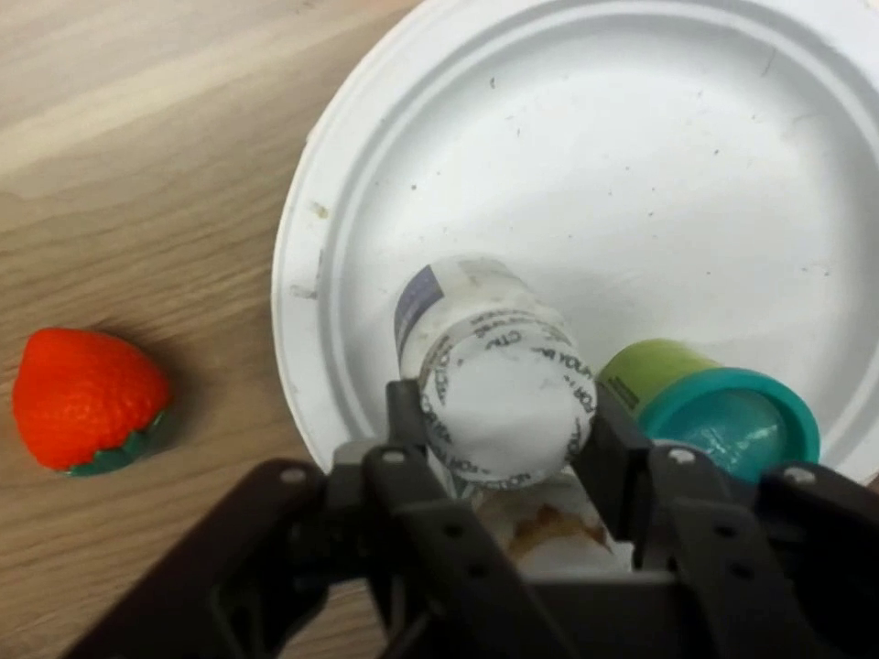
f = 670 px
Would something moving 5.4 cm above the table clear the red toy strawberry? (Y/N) Y
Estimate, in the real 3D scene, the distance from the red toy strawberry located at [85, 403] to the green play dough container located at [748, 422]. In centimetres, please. 19.0 cm
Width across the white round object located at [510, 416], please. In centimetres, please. 3.7 cm
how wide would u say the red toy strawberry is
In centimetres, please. 4.5 cm
